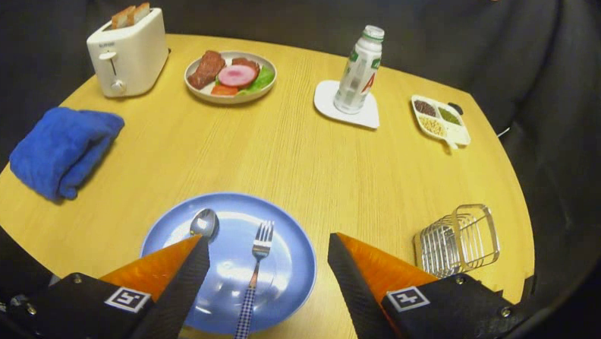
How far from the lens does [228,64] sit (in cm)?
53.0

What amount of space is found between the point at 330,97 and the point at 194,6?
0.531 m

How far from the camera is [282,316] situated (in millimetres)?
235

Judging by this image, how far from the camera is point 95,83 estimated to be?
0.455 meters

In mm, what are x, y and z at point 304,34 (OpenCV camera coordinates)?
(22, -432, 607)

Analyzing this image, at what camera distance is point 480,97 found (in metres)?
0.634

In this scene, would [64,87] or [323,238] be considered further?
[64,87]

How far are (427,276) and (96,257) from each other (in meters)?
0.362

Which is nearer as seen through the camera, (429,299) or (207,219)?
(429,299)

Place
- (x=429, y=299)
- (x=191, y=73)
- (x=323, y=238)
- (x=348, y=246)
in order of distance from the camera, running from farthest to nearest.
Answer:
(x=191, y=73)
(x=323, y=238)
(x=348, y=246)
(x=429, y=299)

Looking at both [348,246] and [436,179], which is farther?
[436,179]

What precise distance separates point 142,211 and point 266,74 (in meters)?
0.416

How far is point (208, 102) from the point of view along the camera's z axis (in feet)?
1.527

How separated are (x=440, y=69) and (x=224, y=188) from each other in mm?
715

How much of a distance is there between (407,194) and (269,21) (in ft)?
2.024

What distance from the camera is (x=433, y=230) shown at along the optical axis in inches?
12.27

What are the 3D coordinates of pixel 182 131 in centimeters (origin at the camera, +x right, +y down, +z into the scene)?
(-21.0, -7.5, 40.3)

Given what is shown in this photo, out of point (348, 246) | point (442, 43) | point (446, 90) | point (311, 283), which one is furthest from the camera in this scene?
point (446, 90)

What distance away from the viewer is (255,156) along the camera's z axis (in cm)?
39.4

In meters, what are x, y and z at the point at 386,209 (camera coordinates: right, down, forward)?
(0.134, 0.073, 0.367)

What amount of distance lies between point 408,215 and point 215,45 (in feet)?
2.327

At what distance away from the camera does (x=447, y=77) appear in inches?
25.12

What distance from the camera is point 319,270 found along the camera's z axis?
29.3cm
